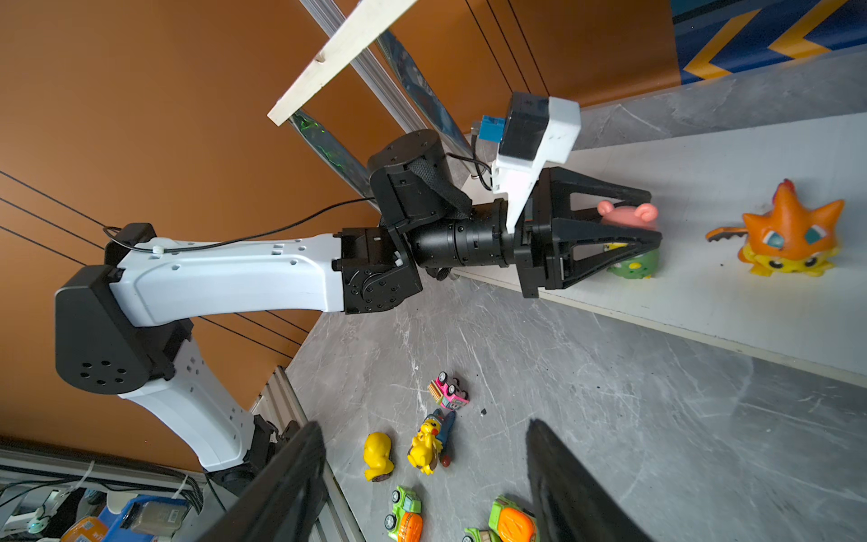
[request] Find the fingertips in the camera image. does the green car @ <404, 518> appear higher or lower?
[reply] Lower.
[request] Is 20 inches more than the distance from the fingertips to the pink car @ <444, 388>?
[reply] Yes.
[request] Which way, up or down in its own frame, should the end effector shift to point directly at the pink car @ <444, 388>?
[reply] down
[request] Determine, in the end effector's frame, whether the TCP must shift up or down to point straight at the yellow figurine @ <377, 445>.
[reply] down
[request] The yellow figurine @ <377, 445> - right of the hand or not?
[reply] No.
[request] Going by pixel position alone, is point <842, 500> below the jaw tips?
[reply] Yes.
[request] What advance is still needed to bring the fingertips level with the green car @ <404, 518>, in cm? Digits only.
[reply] 12.2
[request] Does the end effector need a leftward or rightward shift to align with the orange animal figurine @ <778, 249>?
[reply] right
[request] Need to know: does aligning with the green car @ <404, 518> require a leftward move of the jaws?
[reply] Yes.
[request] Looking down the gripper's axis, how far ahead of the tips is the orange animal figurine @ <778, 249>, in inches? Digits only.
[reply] 4.0
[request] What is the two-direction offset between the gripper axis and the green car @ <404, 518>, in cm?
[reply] left by 1.8 and down by 30.6
